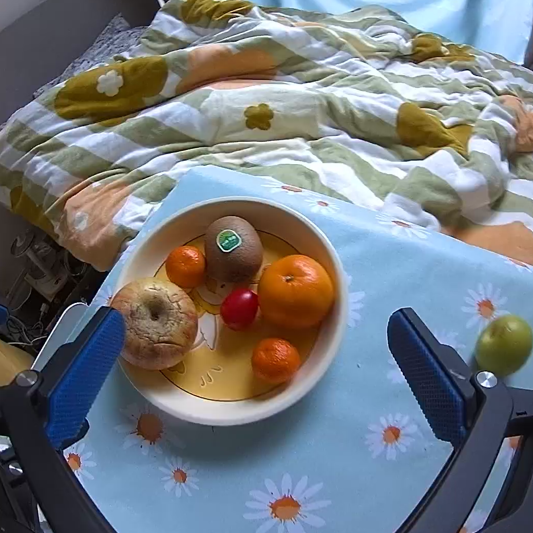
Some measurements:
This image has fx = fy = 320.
Input: Keeping the green apple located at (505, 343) where it is, which way must the red tomato located at (240, 308) be moved to reach it, right or left?
Output: right
Input: Does the red tomato located at (240, 308) measure narrower than 1.4 cm?
Output: no
